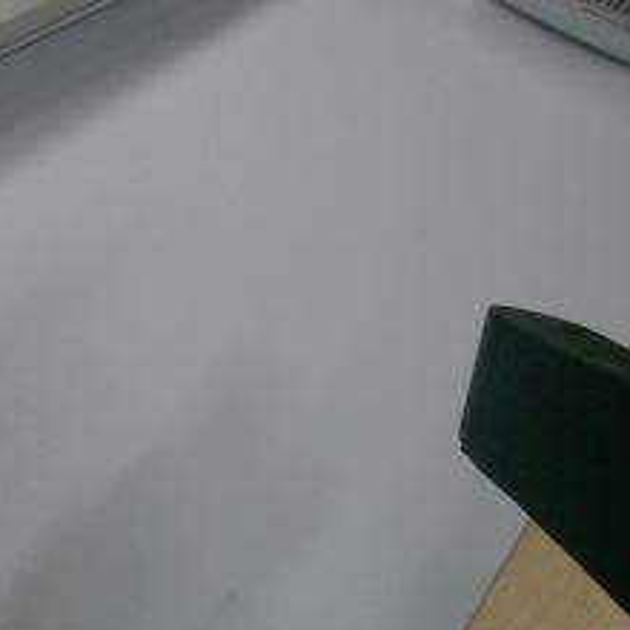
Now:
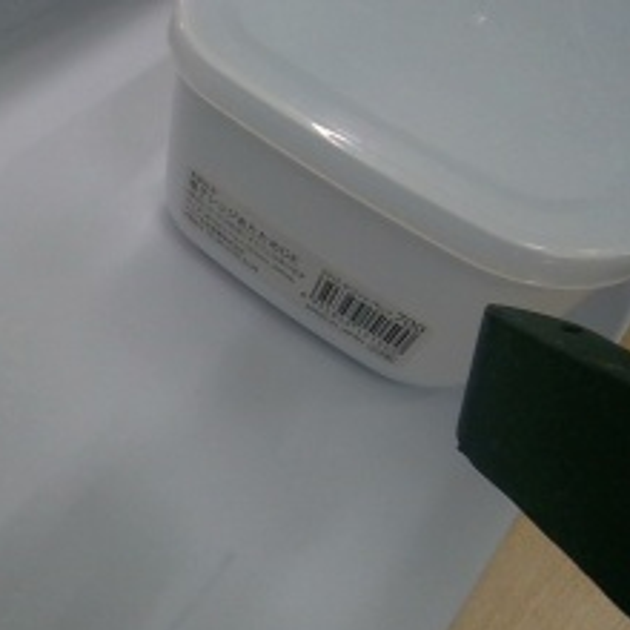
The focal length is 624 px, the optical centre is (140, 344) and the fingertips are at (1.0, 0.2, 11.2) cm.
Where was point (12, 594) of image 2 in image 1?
[30, 627]
